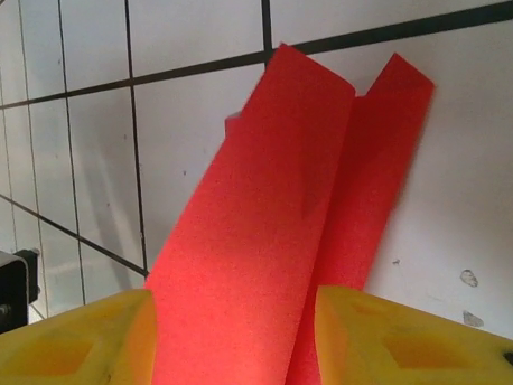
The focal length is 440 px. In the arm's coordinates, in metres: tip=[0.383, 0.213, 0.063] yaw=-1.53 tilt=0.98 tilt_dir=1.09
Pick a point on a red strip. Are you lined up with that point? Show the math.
Red strip: pixel (280, 210)
Spot straight below the gripper: (354, 270)
Error right in the picture ≈ -0.006 m
Error up in the picture ≈ 0.018 m
Picture right, in the arm's axes = (cos(yaw), sin(yaw)) = (cos(-1.53), sin(-1.53)) = (0.041, -0.999)
Picture up, in the arm's axes = (-sin(yaw), cos(yaw)) = (0.999, 0.041)
Move = error right × picture right + error up × picture up = -0.006 × (0.041, -0.999) + 0.018 × (0.999, 0.041) = (0.018, 0.007) m
Goal = tip + move = (0.383, 0.213) + (0.018, 0.007) = (0.401, 0.220) m
Distance to move = √(0.018² + 0.007²) = 0.019 m
Lined up (within 0.02 m)? 0.019 < 0.02, so yes
